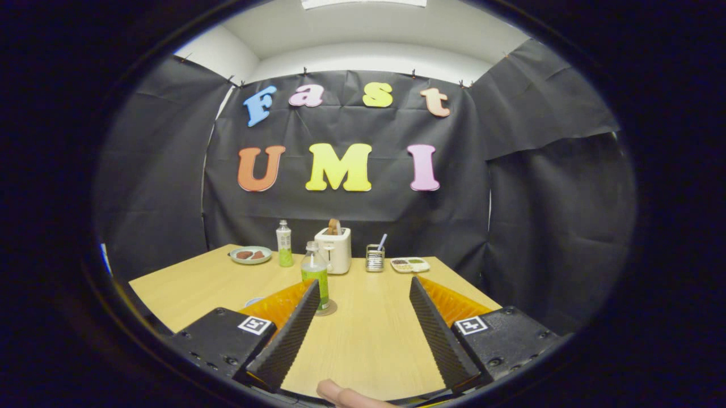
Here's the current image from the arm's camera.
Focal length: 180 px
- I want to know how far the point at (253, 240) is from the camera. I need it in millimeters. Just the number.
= 925
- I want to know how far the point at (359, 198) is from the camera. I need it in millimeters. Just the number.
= 973
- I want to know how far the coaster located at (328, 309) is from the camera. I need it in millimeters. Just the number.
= 399
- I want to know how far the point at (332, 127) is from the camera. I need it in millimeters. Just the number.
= 971
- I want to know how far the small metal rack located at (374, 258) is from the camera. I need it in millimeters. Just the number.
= 719
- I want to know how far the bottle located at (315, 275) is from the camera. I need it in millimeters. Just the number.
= 371
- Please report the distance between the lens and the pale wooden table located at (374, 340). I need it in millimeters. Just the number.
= 280
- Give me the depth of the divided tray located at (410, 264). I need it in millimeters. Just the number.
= 729
